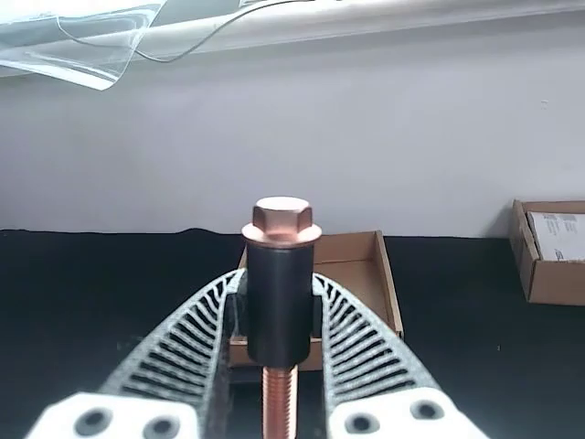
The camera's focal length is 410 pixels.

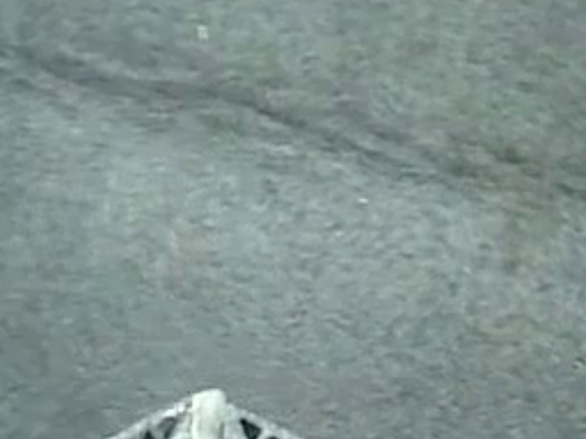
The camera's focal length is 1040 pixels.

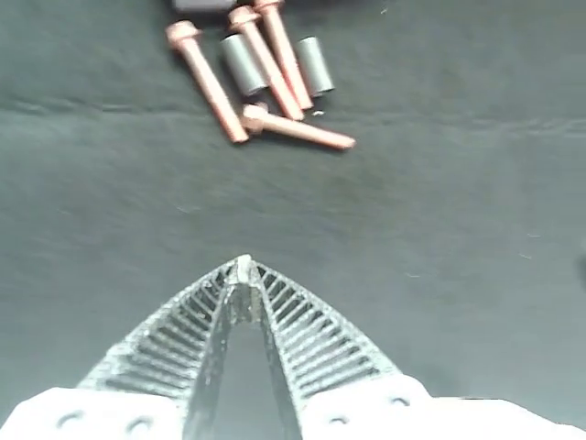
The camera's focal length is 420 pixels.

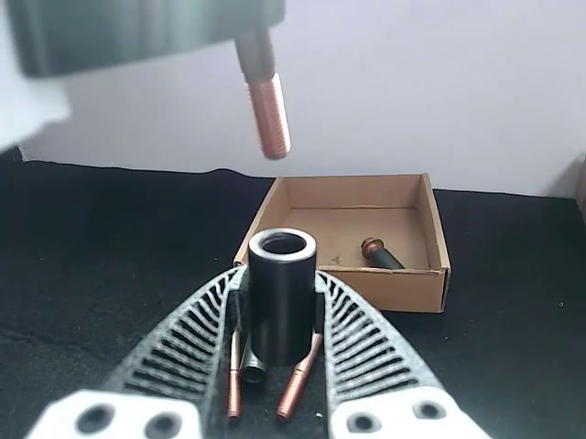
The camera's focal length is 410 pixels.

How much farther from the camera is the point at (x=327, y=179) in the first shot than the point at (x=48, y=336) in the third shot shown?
10.6 inches

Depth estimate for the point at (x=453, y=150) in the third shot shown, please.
about 11.8 inches

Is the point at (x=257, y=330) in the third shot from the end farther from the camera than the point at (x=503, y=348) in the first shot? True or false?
false

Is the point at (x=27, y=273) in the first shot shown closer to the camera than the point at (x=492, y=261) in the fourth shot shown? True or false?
false

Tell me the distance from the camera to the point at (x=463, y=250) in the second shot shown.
about 7.5 inches

